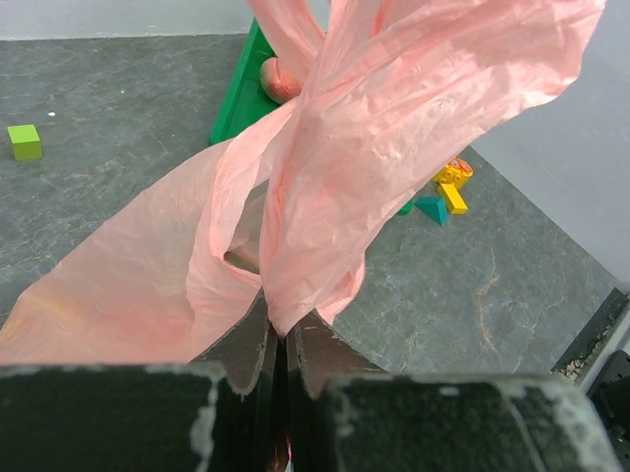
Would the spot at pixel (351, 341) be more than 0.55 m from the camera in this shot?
No
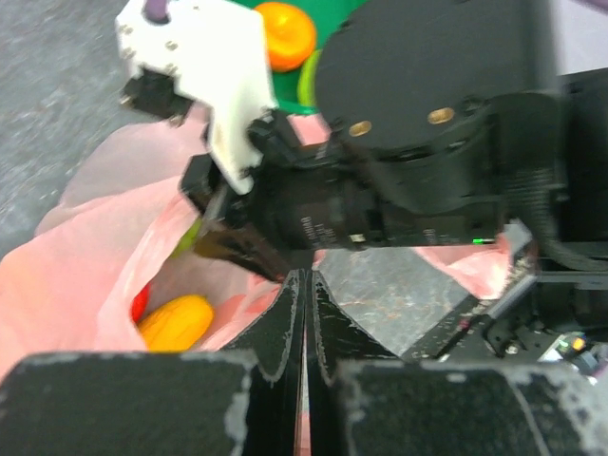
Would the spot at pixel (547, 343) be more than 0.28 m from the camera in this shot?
Yes
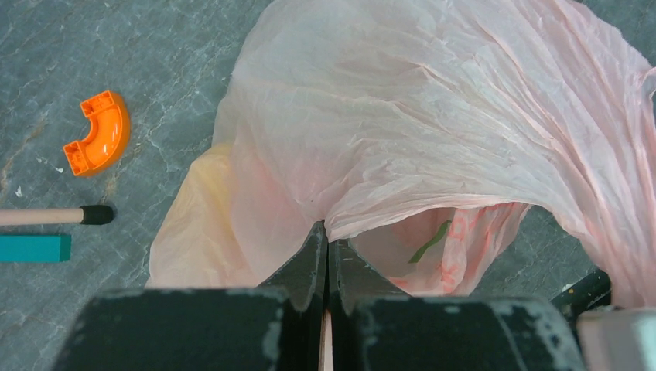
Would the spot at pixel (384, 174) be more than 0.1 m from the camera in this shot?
Yes
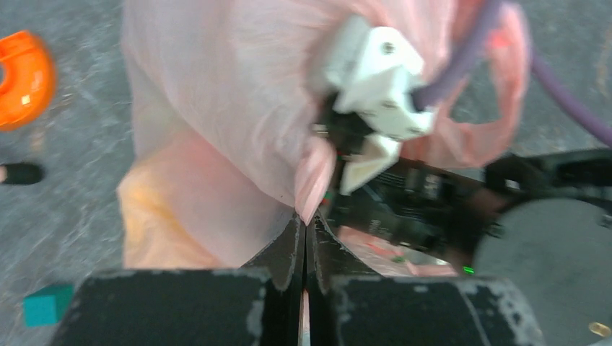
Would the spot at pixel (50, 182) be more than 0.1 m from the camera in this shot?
Yes
